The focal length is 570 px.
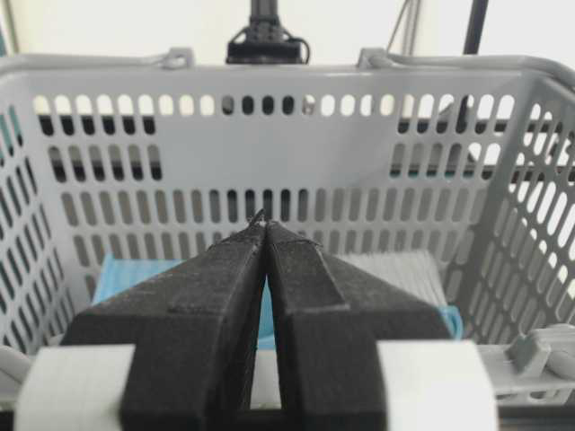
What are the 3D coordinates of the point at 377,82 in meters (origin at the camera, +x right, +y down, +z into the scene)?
(0.075, -0.097, 0.429)

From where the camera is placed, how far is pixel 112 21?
89.7 cm

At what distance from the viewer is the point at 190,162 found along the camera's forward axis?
47.7 centimetres

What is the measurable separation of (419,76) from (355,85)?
4.8 centimetres

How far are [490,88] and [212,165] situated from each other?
0.229 meters

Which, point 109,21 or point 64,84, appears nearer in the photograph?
point 64,84

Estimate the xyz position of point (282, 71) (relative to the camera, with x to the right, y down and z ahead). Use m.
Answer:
(0.004, -0.104, 0.423)

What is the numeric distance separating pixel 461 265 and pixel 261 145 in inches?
9.03

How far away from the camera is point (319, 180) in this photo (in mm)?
494

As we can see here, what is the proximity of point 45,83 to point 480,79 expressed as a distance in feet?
1.064

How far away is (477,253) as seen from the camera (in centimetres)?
52.4

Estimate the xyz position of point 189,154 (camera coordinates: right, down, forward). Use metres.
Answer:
(-0.073, -0.047, 0.473)

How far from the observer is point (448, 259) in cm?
54.4

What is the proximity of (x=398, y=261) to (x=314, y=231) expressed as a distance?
0.086 m

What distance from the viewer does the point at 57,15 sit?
0.891 m

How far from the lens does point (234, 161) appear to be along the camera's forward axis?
0.478m

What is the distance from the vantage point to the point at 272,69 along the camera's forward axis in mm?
422

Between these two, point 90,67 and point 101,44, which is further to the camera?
point 101,44

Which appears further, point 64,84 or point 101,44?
point 101,44

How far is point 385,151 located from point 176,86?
0.179m

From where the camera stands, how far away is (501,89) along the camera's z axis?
0.436m
